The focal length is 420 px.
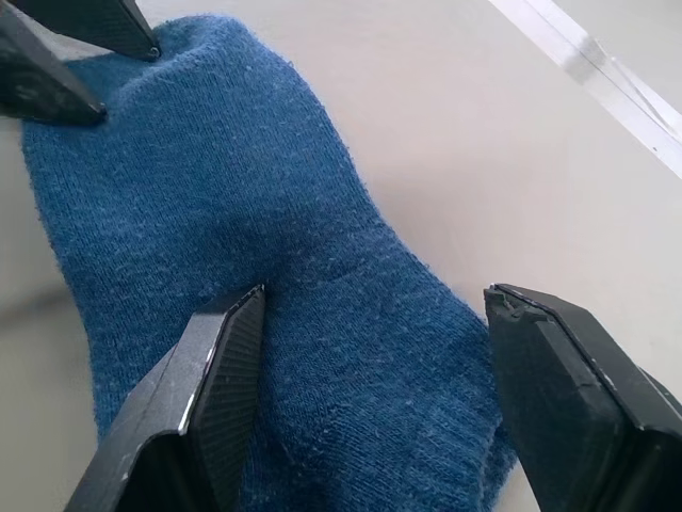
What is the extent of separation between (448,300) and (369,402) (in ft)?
0.102

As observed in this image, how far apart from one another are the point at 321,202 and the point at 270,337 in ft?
0.116

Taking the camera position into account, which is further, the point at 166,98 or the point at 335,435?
the point at 166,98

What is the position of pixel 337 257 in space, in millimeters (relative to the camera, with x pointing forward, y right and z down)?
(102, 0, 0)

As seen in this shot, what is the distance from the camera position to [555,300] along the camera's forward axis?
0.266 feet

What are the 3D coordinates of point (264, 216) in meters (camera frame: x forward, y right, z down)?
(0.101, -0.017, -0.010)

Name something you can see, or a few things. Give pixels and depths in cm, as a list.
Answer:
- sock (257, 277): 10.0 cm

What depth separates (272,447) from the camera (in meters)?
0.084

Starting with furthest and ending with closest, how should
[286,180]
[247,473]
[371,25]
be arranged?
[371,25] > [286,180] > [247,473]

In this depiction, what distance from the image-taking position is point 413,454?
83 mm

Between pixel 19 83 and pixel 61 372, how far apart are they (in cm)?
6.6

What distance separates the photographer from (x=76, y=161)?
4.07 inches

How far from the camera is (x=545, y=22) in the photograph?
232mm

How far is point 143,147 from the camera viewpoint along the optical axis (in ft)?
0.348

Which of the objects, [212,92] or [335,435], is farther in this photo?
[212,92]

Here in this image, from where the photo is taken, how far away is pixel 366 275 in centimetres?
10.1

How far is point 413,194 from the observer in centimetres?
13.3

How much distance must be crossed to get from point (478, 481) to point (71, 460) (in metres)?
0.080
